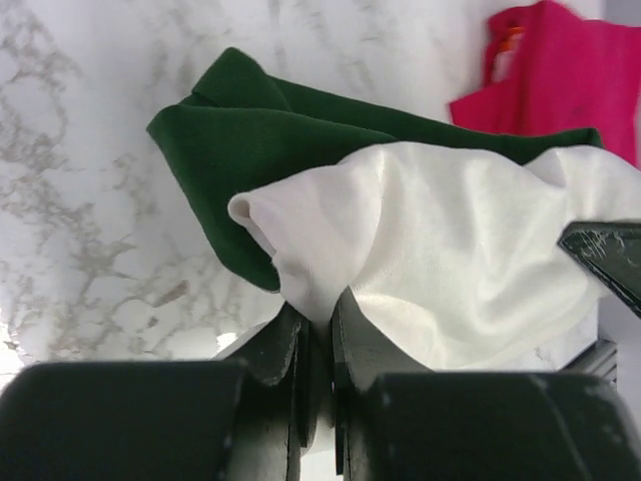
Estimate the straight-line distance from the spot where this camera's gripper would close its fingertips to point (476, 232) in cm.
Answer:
6.9

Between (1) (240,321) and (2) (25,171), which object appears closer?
(2) (25,171)

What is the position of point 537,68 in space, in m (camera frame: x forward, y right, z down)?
(0.356, 0.193, -0.159)

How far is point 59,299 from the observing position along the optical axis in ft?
0.749

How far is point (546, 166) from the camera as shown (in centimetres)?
18.0

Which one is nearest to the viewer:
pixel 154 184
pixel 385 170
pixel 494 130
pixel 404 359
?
pixel 404 359

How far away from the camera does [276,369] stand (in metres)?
0.074

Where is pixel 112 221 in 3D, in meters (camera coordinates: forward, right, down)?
(0.239, -0.131, -0.012)

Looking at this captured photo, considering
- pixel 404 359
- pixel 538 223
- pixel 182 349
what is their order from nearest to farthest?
pixel 404 359 < pixel 538 223 < pixel 182 349

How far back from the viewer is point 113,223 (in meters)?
0.239

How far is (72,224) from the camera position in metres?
0.228

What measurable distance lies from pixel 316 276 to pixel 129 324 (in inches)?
7.54

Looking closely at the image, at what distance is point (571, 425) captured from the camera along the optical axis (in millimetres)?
31

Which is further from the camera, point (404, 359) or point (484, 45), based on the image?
point (484, 45)

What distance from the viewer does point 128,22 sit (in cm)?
23.0

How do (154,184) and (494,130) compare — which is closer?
(154,184)

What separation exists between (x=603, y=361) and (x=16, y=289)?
2.699 ft

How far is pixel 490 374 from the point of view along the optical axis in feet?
0.113

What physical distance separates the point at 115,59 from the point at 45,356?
0.179m

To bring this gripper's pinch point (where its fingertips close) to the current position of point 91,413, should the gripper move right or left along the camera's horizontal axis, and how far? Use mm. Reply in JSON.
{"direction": "left", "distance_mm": 18}

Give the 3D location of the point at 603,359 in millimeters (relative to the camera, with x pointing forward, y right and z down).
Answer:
(677, 483, 204)

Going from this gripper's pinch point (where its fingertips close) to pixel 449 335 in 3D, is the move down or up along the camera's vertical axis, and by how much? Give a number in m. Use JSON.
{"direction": "down", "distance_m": 0.021}

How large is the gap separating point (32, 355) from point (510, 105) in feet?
1.405

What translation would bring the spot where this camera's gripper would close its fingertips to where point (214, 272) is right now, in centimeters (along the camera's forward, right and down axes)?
(12.9, -7.8, 0.3)

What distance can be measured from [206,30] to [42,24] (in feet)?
0.295

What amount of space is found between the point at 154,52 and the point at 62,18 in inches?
1.87

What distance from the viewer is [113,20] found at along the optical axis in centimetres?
22.6
